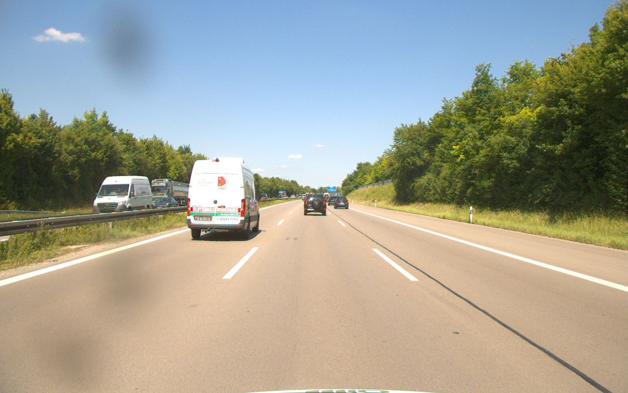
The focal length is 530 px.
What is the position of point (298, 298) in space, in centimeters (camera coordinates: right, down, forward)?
(-30, 150, 790)

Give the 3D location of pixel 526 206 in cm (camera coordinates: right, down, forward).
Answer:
(1295, 77, 3299)

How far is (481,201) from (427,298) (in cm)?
3530

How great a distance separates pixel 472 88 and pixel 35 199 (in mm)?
47808

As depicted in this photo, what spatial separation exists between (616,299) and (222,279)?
6480 millimetres

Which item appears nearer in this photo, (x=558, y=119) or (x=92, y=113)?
(x=558, y=119)

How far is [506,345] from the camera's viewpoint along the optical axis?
5.60 metres

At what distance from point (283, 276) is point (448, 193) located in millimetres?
43352

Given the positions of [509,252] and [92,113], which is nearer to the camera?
[509,252]

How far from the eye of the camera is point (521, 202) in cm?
3421

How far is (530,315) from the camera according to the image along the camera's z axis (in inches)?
275

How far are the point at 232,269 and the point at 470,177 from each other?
120 ft

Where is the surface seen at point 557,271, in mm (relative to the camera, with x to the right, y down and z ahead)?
(5096, 1587, 11270)

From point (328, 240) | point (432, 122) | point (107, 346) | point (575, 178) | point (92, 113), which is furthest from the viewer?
point (92, 113)

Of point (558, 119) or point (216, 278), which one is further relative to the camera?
point (558, 119)

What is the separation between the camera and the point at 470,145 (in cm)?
4257

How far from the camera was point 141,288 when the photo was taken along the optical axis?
8.61 meters

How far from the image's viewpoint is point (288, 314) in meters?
6.86

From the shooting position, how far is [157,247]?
15251 millimetres

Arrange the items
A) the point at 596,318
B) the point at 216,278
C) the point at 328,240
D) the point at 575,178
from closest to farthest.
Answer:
1. the point at 596,318
2. the point at 216,278
3. the point at 328,240
4. the point at 575,178

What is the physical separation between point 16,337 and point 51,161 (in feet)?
196

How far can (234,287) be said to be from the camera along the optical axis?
875 centimetres

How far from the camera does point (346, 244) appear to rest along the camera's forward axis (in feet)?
55.4
